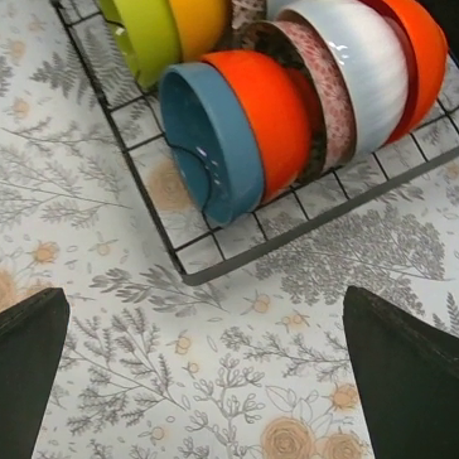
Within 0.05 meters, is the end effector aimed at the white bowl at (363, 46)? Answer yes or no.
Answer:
No.
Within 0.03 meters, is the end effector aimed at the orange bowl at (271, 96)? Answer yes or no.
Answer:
No.
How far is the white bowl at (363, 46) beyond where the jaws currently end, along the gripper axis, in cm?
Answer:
19.6
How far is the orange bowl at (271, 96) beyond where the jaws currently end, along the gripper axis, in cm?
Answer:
17.9
